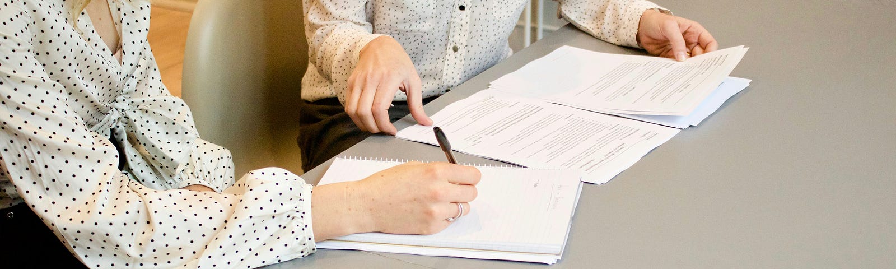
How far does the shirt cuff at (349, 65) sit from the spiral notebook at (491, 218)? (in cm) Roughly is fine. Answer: 37
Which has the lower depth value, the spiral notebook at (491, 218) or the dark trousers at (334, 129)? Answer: spiral notebook
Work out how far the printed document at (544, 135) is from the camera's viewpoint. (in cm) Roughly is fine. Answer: 110
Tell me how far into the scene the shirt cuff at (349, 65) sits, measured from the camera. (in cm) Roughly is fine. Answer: 124
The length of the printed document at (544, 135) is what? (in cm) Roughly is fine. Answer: 29
